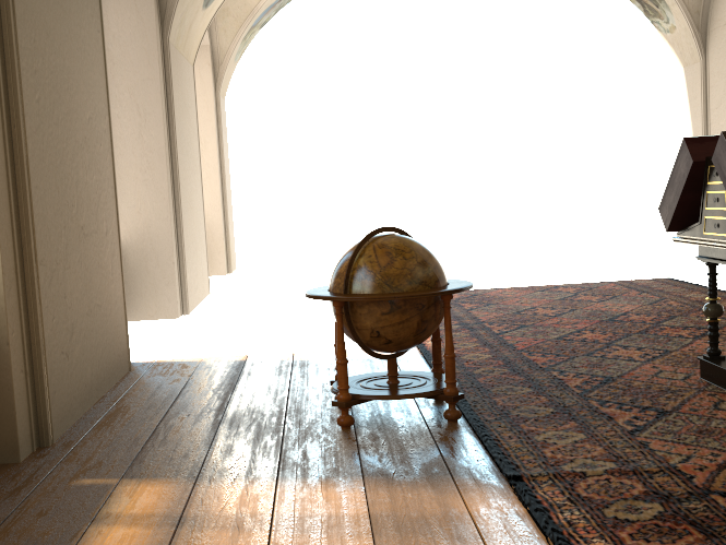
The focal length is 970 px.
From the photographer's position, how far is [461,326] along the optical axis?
11845 millimetres

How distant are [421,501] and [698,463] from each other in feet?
5.47

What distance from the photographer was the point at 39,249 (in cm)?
703

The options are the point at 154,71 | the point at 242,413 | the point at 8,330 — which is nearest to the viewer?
the point at 8,330

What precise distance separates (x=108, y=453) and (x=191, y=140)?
10.6 m

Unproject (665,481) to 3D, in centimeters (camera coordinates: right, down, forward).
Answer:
(166, 115, 546)

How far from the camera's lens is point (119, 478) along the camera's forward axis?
603 centimetres

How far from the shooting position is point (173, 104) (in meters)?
14.6

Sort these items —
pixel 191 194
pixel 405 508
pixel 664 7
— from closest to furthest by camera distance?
pixel 405 508 < pixel 191 194 < pixel 664 7

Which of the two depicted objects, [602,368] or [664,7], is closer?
[602,368]

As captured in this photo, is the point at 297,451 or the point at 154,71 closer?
the point at 297,451

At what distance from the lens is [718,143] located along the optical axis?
700 cm

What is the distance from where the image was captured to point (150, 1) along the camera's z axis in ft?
45.9

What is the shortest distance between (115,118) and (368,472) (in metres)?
9.60

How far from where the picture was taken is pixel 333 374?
9281 mm

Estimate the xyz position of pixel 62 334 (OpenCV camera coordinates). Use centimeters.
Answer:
(-238, 49, 751)

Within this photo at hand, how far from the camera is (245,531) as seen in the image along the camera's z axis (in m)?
4.98

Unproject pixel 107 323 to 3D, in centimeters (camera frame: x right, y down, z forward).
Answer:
(-245, 49, 913)

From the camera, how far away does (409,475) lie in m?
5.84

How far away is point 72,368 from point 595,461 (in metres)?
4.20

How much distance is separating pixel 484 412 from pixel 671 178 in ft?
8.03

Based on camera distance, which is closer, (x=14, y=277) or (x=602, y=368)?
(x=14, y=277)

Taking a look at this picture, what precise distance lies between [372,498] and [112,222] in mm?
5291
